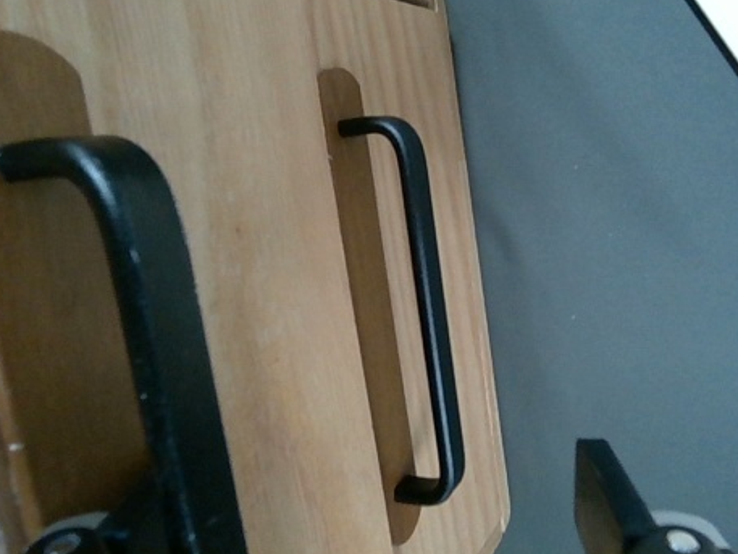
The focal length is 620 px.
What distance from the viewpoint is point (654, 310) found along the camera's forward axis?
33.4cm

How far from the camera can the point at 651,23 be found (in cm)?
29.6

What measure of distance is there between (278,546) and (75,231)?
12.8 cm

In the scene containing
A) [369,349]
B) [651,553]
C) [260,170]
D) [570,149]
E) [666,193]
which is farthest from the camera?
[570,149]

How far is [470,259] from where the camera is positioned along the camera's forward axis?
0.371 meters

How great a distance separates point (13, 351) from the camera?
13.7cm

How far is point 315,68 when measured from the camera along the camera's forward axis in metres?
0.246

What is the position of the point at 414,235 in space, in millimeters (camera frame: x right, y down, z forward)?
(19, -17, 252)

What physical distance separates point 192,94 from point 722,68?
250 millimetres

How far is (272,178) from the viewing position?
0.221 metres

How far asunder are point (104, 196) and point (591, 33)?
0.285 m

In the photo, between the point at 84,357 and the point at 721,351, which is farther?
the point at 721,351

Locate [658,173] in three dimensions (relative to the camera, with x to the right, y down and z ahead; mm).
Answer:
(153, -55, 314)

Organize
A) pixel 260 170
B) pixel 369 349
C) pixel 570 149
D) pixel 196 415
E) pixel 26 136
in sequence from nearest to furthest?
1. pixel 196 415
2. pixel 26 136
3. pixel 260 170
4. pixel 369 349
5. pixel 570 149

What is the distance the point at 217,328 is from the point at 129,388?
4.1cm

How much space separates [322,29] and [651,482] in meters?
0.310

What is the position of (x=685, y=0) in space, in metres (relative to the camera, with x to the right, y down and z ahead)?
(0.157, -0.137, 0.287)

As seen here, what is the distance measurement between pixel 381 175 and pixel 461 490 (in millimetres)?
183

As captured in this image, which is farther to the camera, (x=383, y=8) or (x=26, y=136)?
(x=383, y=8)

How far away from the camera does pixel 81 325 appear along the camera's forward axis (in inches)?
5.89

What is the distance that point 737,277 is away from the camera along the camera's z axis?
0.306m

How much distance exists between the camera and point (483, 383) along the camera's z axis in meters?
0.382

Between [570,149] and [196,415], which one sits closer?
[196,415]
